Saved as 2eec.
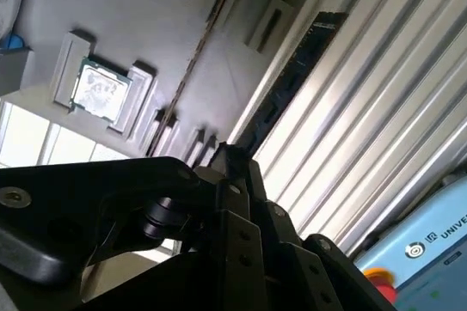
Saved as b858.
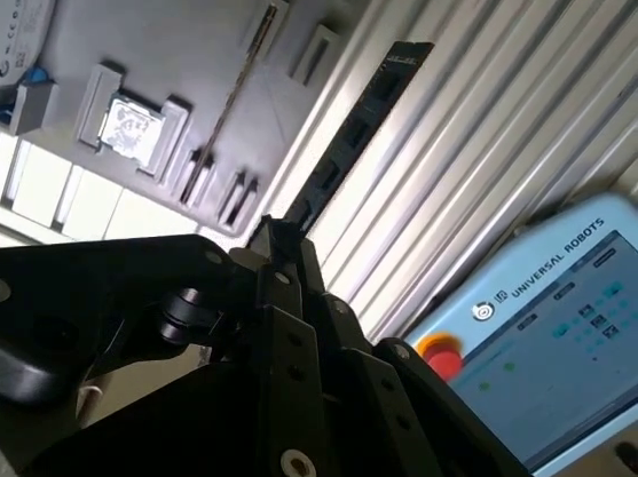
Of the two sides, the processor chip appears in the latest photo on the left.
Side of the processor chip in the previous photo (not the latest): left.
